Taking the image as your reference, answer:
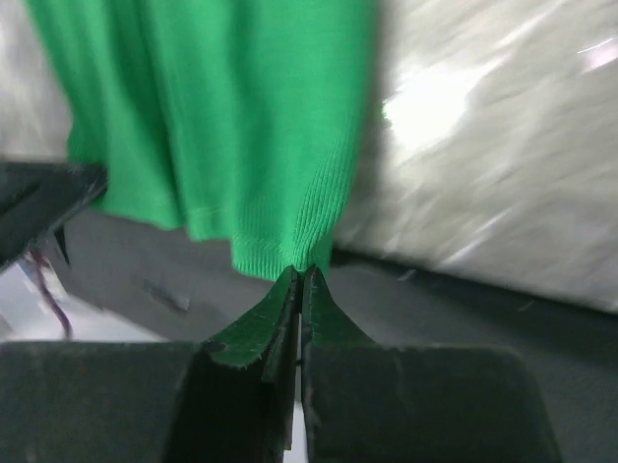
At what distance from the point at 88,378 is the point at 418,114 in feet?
0.38

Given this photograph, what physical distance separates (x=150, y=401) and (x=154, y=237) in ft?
0.75

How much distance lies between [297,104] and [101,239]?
21.3 cm

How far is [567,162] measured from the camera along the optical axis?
10.6 cm

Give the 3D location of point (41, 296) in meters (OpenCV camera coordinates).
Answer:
(-0.293, 0.071, 0.426)

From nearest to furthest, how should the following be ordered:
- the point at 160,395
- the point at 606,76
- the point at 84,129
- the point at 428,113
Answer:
the point at 160,395
the point at 606,76
the point at 428,113
the point at 84,129

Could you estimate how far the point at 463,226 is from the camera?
0.13 m

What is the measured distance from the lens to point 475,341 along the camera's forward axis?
148 mm

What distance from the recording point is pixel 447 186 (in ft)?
0.42

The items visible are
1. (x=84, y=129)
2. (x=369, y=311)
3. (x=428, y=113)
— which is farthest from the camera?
(x=84, y=129)

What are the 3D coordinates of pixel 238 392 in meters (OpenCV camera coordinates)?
(-0.009, 0.020, 0.048)

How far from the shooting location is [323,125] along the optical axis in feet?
0.45

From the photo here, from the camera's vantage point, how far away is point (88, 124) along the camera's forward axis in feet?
0.70

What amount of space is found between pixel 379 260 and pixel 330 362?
12.7cm

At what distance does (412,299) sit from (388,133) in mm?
67

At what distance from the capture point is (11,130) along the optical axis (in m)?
0.29

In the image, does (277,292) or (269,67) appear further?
(269,67)

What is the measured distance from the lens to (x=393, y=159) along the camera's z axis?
0.13 m

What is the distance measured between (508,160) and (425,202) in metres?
0.03

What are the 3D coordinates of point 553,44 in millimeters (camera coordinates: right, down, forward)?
(62, -47, 96)

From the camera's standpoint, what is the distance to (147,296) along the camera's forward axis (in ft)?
0.93

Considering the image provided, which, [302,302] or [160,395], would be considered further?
[302,302]

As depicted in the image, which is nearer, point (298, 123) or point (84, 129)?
point (298, 123)
